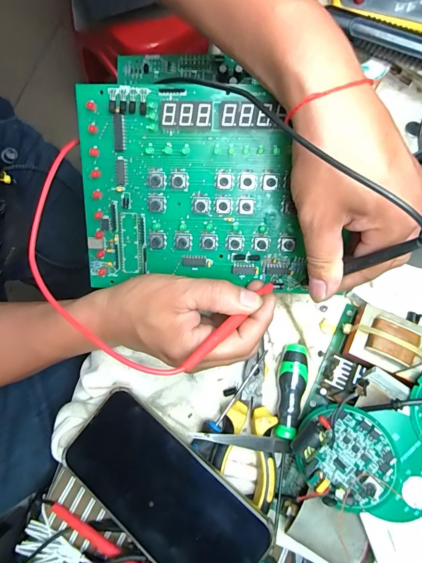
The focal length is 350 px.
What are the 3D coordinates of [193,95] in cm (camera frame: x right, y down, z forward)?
(-1.3, -13.9, 26.0)

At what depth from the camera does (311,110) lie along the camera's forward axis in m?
0.202

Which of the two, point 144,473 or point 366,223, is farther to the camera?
point 144,473

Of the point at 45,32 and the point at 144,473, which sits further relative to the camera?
the point at 45,32

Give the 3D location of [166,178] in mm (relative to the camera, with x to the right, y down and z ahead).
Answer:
(-37, -83, 279)

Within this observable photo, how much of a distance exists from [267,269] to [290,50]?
6.17 inches

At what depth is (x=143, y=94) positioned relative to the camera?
0.853ft

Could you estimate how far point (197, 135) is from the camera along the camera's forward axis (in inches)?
10.60

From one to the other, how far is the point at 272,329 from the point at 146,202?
162 mm

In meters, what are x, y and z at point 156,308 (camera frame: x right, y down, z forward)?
(-0.040, 0.019, 0.255)

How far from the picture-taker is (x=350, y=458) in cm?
27.0

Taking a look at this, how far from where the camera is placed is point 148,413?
0.282 meters

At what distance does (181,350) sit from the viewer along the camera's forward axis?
0.248 metres

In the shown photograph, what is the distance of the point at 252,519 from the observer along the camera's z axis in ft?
0.862

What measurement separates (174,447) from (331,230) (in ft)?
0.652

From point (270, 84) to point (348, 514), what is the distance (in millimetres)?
307

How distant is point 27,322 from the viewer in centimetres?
29.4

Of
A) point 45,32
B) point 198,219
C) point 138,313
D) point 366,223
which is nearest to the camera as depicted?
point 366,223

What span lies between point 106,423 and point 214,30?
11.85 inches

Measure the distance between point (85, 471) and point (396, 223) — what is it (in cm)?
28.8

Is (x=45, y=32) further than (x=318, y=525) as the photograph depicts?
Yes

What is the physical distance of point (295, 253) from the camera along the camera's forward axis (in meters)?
0.295

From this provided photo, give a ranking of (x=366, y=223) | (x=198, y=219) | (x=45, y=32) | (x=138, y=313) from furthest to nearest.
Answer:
(x=45, y=32) → (x=198, y=219) → (x=138, y=313) → (x=366, y=223)
